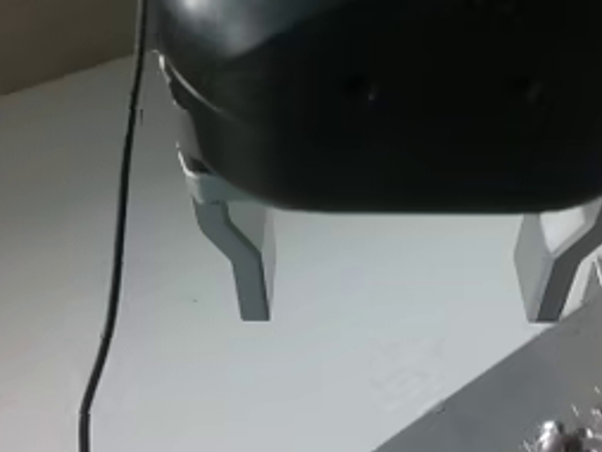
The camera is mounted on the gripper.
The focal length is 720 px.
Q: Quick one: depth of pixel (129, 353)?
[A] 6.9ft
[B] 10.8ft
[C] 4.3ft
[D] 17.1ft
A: [C] 4.3ft
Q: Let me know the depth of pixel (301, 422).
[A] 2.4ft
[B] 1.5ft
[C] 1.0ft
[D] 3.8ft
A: [D] 3.8ft
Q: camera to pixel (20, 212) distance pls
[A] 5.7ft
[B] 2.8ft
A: [A] 5.7ft
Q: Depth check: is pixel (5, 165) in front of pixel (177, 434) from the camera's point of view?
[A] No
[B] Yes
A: [A] No
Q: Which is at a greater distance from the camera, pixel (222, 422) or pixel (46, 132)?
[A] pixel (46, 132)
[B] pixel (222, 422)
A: [A] pixel (46, 132)
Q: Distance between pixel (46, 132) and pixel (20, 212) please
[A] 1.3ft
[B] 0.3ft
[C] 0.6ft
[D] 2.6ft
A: [A] 1.3ft
